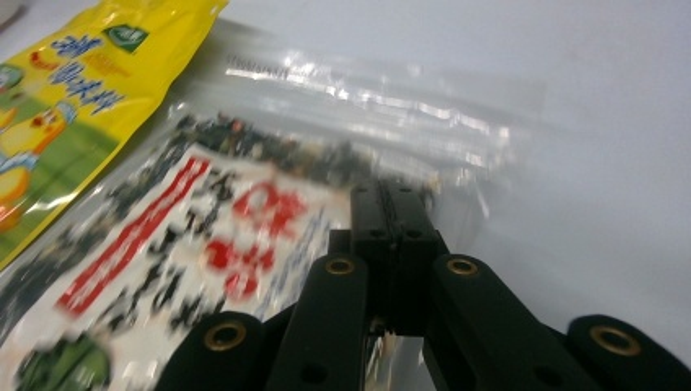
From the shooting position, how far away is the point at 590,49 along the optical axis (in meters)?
0.18

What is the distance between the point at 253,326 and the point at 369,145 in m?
0.13

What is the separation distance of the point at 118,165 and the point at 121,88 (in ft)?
0.15

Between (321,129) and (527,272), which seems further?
(321,129)

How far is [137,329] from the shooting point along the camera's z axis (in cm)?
14.7

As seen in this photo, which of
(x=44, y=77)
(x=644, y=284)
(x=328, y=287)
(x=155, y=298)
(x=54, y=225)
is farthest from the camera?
(x=44, y=77)

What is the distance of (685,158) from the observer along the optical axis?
0.482ft

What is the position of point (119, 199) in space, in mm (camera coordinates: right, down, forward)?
(-116, 2, 182)

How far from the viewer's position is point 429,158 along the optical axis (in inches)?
6.55

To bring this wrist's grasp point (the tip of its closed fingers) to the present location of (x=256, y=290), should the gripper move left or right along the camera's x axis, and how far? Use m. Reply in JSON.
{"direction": "left", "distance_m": 0.045}

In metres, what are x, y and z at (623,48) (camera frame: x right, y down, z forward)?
(0.143, -0.076, 0.181)

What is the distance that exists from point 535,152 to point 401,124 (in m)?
0.06

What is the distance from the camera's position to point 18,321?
0.15 m

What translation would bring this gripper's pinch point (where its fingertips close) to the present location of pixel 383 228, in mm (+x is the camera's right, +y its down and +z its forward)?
(0, 2, -28)

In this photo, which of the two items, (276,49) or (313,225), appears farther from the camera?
(276,49)

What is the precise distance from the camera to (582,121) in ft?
0.54

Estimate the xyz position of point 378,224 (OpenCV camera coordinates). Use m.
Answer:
(0.008, 0.007, 0.086)

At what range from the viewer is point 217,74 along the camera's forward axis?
8.67 inches

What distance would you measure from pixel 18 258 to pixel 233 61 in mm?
157

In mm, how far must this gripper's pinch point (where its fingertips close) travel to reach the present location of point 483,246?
58

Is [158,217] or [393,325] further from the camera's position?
[158,217]

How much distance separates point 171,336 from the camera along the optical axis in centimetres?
14.3

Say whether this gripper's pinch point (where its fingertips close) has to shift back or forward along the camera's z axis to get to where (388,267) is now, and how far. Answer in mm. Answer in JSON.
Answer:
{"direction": "back", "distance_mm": 32}

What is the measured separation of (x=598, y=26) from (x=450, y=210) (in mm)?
140

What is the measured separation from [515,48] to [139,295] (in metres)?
0.22

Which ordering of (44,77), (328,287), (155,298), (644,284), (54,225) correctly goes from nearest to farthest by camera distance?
(328,287) → (644,284) → (155,298) → (54,225) → (44,77)

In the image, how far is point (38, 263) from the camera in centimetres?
17.0
